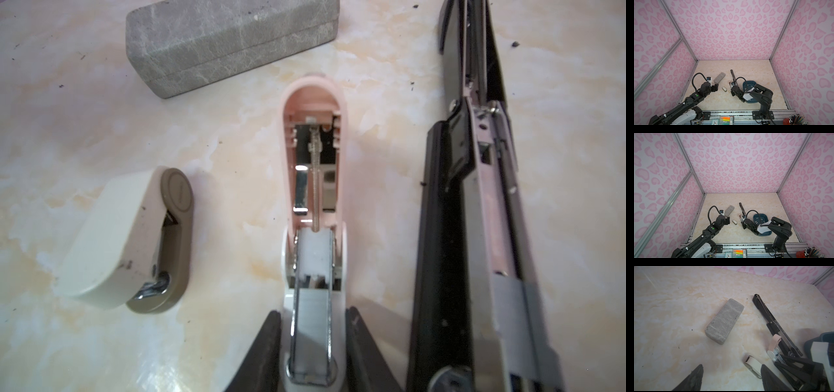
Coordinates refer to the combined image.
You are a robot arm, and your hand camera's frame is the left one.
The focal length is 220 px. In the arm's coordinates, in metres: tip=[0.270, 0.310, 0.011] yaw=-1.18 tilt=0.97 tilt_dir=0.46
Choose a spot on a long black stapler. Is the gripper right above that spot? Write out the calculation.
Long black stapler: pixel (475, 203)
Where the gripper would land: (308, 322)
Error right in the picture ~ 0.070 m
Error up in the picture ~ 0.039 m
Picture right, in the arm's axes = (cos(yaw), sin(yaw)) = (cos(-1.18), sin(-1.18)) = (0.381, -0.925)
Picture up, in the arm's axes = (-sin(yaw), cos(yaw)) = (0.925, 0.381)
Move = error right * picture right + error up * picture up = 0.070 * (0.381, -0.925) + 0.039 * (0.925, 0.381) = (0.063, -0.050) m
Target = tip + move = (0.270, 0.310) + (0.063, -0.050) = (0.333, 0.260) m
Distance to move = sqrt(0.063**2 + (-0.050)**2) = 0.080 m
Lined up (within 0.02 m)? 0.080 >= 0.02, so no
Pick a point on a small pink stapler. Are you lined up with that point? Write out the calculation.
Small pink stapler: pixel (313, 162)
Where the gripper would land: (308, 322)
Error right in the picture ~ 0.007 m
Error up in the picture ~ 0.045 m
Picture right, in the arm's axes = (cos(yaw), sin(yaw)) = (cos(-1.18), sin(-1.18)) = (0.381, -0.925)
Picture up, in the arm's axes = (-sin(yaw), cos(yaw)) = (0.925, 0.381)
Move = error right * picture right + error up * picture up = 0.007 * (0.381, -0.925) + 0.045 * (0.925, 0.381) = (0.044, 0.011) m
Target = tip + move = (0.270, 0.310) + (0.044, 0.011) = (0.314, 0.321) m
Distance to move = sqrt(0.044**2 + 0.011**2) = 0.045 m
Lined up (within 0.02 m)? 0.045 >= 0.02, so no
